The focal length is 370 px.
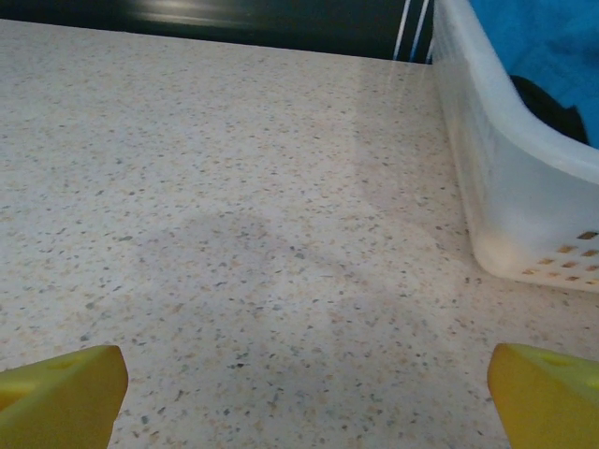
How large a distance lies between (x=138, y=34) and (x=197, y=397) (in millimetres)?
403

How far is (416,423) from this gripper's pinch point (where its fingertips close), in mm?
90

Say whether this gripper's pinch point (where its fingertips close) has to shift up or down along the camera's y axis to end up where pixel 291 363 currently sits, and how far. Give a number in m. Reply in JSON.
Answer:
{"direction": "down", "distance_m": 0.027}

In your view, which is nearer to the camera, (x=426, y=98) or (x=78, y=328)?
(x=78, y=328)

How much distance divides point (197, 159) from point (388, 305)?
16.5 cm

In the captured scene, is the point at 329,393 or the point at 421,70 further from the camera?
the point at 421,70

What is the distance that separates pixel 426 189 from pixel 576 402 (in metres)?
0.200

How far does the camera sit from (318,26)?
1.319 ft

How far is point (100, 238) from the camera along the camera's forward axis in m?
0.209

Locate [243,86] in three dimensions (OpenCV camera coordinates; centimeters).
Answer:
(-5.3, -13.1, 33.6)

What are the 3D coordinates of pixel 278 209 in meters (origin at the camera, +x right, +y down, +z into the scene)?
(-0.014, -0.012, 0.233)

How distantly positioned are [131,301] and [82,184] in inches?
4.05

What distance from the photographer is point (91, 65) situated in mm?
350

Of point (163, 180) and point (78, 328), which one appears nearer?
point (78, 328)

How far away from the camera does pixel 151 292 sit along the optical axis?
18.8cm

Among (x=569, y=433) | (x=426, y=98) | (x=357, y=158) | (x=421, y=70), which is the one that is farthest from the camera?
(x=421, y=70)

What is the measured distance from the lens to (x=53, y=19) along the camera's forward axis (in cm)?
43.1

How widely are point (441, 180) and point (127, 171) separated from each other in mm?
219

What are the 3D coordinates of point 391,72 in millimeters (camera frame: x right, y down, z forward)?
(92, -159, 371)

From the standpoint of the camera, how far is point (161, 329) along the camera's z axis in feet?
0.573

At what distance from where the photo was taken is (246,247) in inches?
8.31

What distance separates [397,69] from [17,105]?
0.347m

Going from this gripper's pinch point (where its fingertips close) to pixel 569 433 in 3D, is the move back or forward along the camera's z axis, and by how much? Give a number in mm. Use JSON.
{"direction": "back", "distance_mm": 26}

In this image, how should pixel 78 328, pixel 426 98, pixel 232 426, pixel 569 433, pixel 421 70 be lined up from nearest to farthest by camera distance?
pixel 569 433 < pixel 232 426 < pixel 78 328 < pixel 426 98 < pixel 421 70

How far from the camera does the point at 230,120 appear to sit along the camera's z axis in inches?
11.70

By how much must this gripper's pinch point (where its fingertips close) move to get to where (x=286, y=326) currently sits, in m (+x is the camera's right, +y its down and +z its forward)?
(-0.008, 0.014, 0.086)

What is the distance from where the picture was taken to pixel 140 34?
403mm
